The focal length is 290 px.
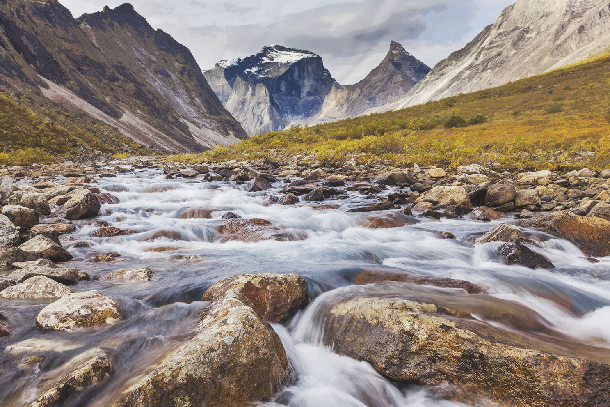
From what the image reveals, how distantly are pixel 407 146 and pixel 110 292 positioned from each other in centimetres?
1964

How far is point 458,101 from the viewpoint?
41654 mm

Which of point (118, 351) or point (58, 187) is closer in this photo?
point (118, 351)

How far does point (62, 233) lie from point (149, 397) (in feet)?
22.8

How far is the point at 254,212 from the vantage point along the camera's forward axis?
10.5 metres

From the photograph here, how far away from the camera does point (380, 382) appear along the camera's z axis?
2.76 m

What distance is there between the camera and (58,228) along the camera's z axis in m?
7.10

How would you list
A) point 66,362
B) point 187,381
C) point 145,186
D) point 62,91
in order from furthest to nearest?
point 62,91
point 145,186
point 66,362
point 187,381

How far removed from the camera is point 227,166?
22.4m

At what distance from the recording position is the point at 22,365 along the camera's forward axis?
2.50 m

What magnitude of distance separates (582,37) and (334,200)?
10867 centimetres

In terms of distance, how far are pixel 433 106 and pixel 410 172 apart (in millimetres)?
30325

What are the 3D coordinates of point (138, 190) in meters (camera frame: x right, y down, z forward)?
(-8.06, -0.61, 13.93)

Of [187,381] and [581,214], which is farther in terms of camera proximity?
[581,214]

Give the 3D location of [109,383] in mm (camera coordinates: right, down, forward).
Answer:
(-1600, 1473, 2350)

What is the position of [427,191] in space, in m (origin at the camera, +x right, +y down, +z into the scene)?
(4.59, -0.44, 10.81)

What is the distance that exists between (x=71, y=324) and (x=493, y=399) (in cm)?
404

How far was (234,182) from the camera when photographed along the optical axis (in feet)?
52.2

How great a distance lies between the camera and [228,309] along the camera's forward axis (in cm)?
291

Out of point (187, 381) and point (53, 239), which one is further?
point (53, 239)

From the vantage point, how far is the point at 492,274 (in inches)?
198

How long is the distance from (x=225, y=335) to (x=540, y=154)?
19.2 meters

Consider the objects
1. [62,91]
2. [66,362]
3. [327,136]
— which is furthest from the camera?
[62,91]
